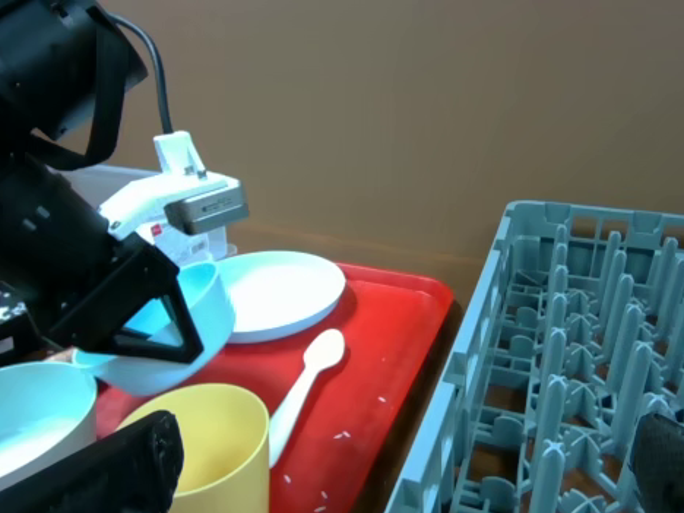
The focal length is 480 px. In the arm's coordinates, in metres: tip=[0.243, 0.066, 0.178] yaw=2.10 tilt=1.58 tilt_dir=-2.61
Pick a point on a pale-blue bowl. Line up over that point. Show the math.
Pale-blue bowl: at (208, 306)
Going straight down, the gripper lands: below the picture
Error right in the picture: about -0.140 m
Error up in the picture: about 0.218 m
Picture right, in the arm's axes = (cos(yaw), sin(yaw)) = (cos(2.10), sin(2.10)) = (-0.505, 0.863)
Picture up, in the arm's axes = (-sin(yaw), cos(yaw)) = (-0.863, -0.505)
Move = error right * picture right + error up * picture up = -0.140 * (-0.505, 0.863) + 0.218 * (-0.863, -0.505) = (-0.117, -0.231) m
New position = tip + move = (0.243, 0.066) + (-0.117, -0.231) = (0.126, -0.165) m
Distance to move = sqrt((-0.117)^2 + (-0.231)^2) = 0.259 m
Lined up before moving (within 0.02 m)? 0.259 >= 0.02, so no
